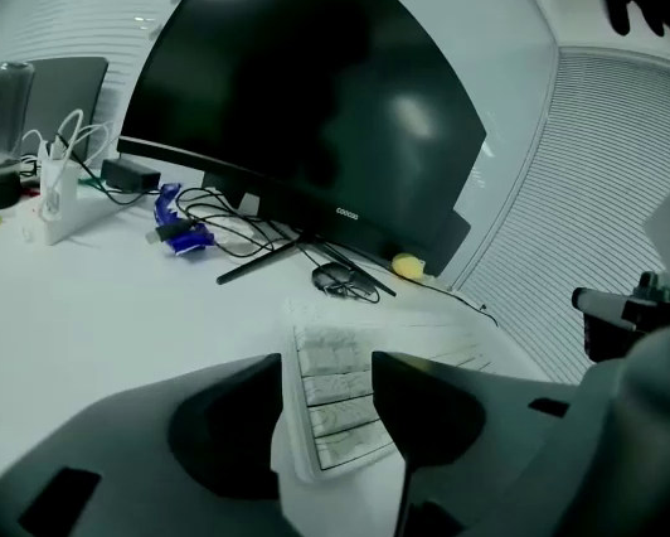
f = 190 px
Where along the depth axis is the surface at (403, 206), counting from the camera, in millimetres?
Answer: I'd say 348 mm.
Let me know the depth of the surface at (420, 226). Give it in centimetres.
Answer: Somewhere near 40.6 cm.
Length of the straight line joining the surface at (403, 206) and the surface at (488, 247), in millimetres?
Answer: 675 mm or so.
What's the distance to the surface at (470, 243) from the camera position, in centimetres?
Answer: Looks like 73.6 cm.
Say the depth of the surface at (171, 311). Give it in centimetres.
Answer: The surface at (171, 311) sits about 13.3 cm away.
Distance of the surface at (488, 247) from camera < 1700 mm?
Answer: yes
